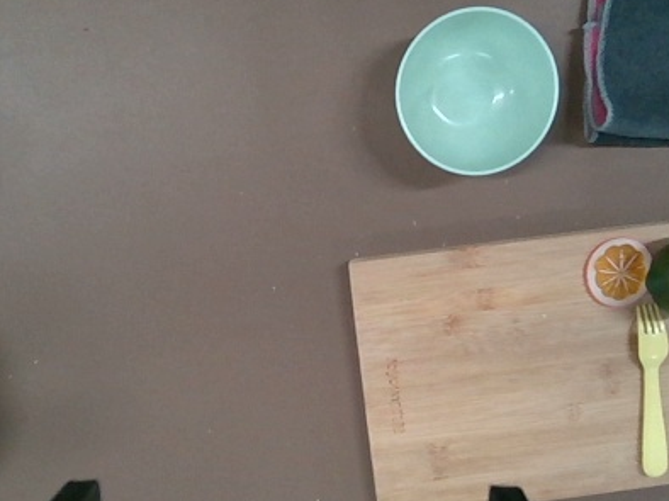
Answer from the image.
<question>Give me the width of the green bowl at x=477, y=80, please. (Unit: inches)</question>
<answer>Something like 4.7 in.</answer>
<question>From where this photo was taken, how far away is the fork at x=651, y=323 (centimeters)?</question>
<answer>Around 54.8 cm.</answer>
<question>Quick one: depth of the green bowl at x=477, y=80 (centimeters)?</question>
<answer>Around 51.4 cm.</answer>
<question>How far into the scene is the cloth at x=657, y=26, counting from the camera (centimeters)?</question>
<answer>About 50.4 cm from the camera.</answer>
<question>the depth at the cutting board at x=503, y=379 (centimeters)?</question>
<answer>About 56.2 cm from the camera.</answer>
